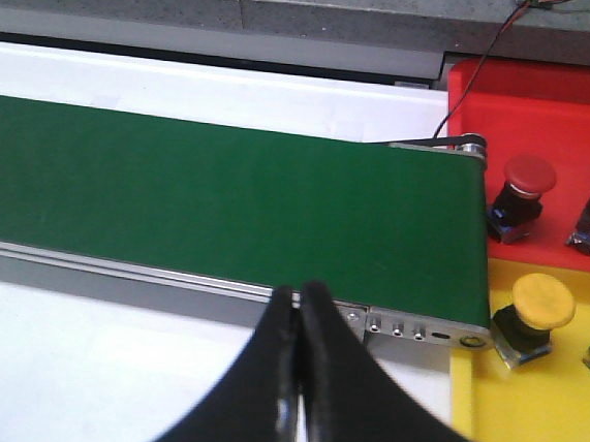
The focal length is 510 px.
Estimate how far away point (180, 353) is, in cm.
38.9
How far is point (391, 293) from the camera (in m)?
0.339
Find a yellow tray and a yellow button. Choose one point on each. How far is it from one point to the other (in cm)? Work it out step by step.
Yellow tray: pixel (551, 401), depth ≈ 35.7 cm
Yellow button: pixel (544, 303), depth ≈ 32.3 cm
Difference in the image plane ≈ 7.9 cm
Depth difference = 35.7 - 32.3 = 3.4 cm
Total distance = √(difference in the image plane² + depth difference²) = √(7.9² + 3.4²) = 8.6 cm
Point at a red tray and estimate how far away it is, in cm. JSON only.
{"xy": [560, 114], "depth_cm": 54.1}
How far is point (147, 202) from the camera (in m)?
0.394
